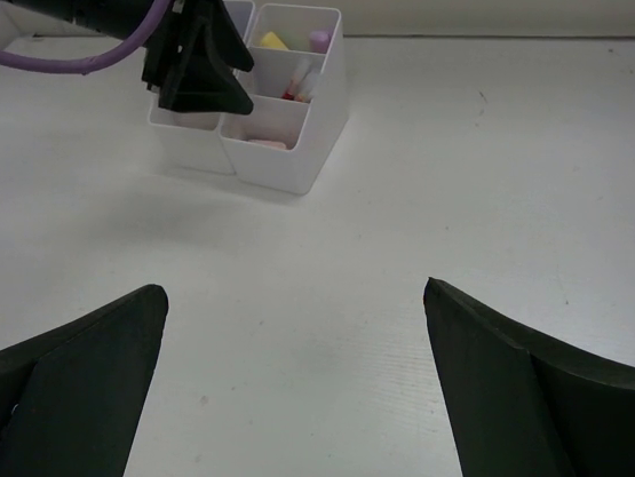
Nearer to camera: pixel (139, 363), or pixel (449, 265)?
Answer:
Pixel (139, 363) is in front.
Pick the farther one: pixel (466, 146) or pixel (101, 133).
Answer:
Pixel (101, 133) is further away.
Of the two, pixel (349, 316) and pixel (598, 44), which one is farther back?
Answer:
It would be pixel (598, 44).
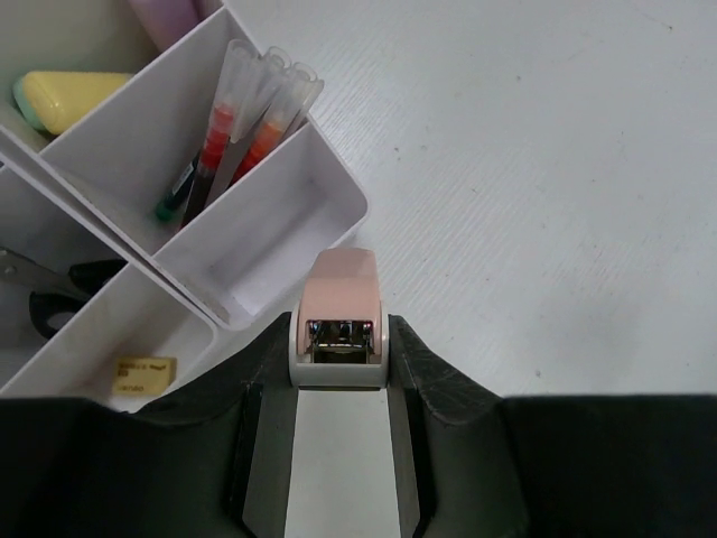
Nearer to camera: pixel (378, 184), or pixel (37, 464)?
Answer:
Pixel (37, 464) is in front.
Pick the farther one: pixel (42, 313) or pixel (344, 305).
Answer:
Pixel (42, 313) is further away.
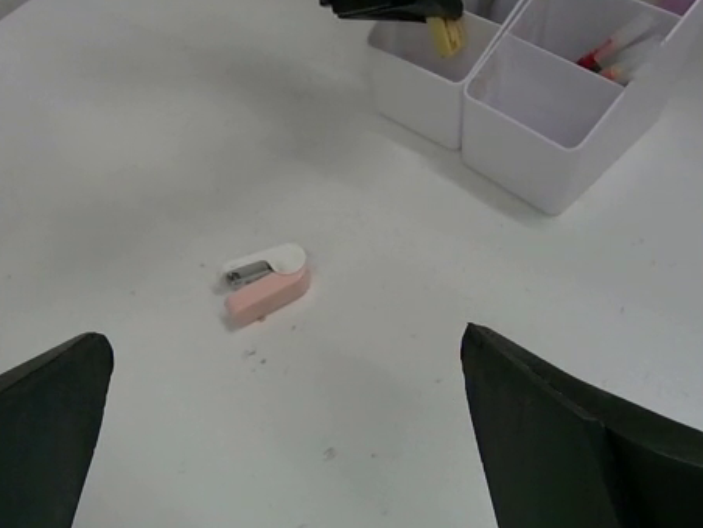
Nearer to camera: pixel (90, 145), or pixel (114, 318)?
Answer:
Pixel (114, 318) is in front.
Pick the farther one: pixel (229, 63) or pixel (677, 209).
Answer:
Pixel (229, 63) is further away.
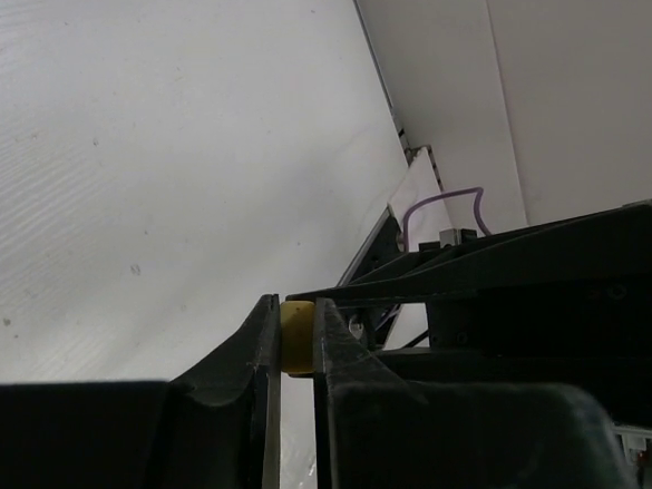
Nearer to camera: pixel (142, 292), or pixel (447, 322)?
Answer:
Pixel (447, 322) is in front.
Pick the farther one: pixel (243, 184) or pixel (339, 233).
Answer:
Pixel (339, 233) is further away.
